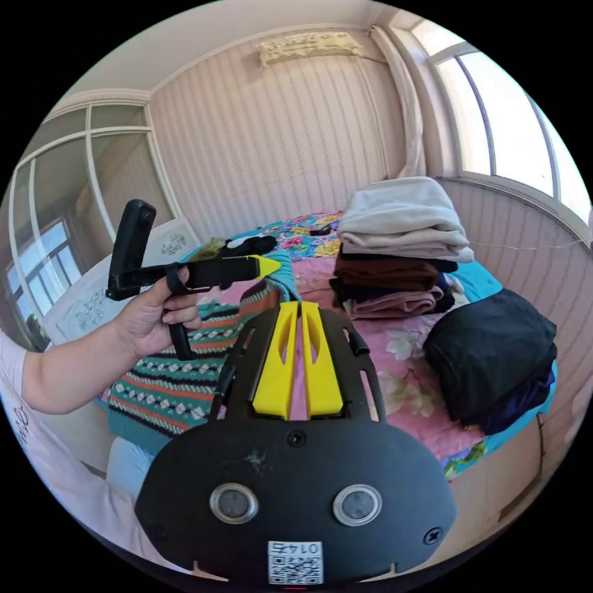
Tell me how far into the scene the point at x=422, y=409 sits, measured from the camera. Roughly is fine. Around 23 centimetres.
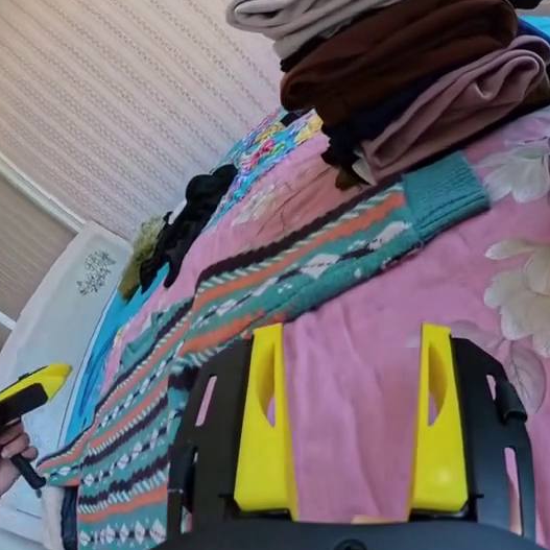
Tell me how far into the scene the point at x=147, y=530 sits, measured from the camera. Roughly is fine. Around 27 centimetres.
